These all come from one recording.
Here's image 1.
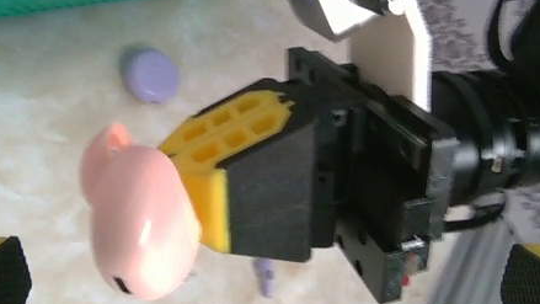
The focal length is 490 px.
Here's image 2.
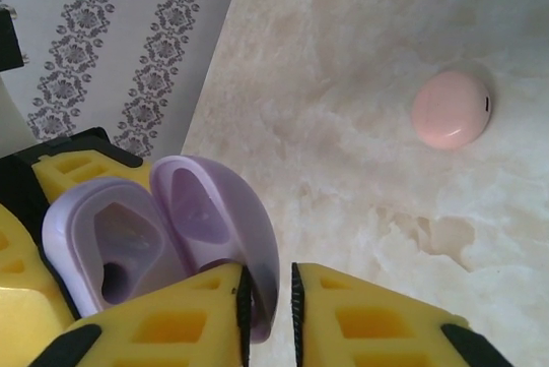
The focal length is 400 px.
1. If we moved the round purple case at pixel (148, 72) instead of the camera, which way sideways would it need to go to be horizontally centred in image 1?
right
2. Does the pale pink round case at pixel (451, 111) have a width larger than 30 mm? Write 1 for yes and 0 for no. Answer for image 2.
1
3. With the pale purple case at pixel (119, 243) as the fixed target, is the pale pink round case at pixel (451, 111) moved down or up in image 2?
down
